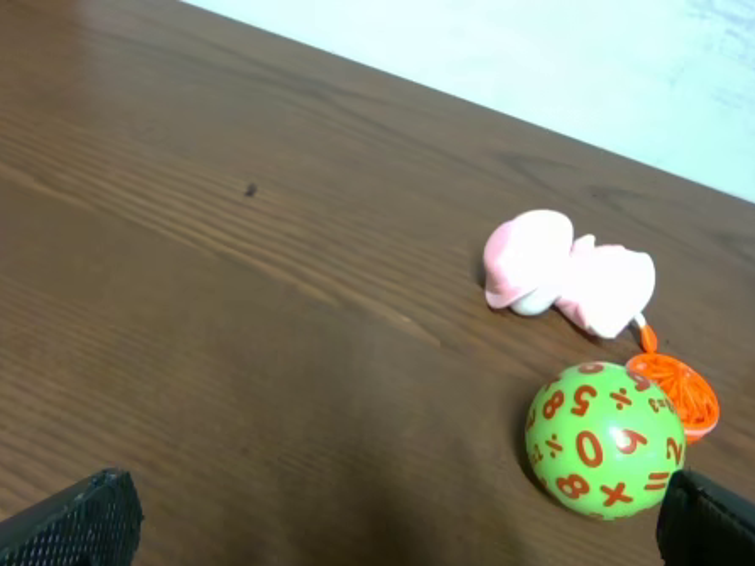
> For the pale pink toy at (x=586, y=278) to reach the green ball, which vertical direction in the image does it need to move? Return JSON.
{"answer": "down"}
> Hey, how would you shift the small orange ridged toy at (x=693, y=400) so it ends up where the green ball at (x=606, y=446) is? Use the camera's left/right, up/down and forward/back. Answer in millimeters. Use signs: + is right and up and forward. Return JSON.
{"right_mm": -73, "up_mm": -5, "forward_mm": -71}
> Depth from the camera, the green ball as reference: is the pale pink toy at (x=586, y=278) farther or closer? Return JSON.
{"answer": "farther"}
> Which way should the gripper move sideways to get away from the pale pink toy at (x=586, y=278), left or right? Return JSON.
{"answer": "left"}
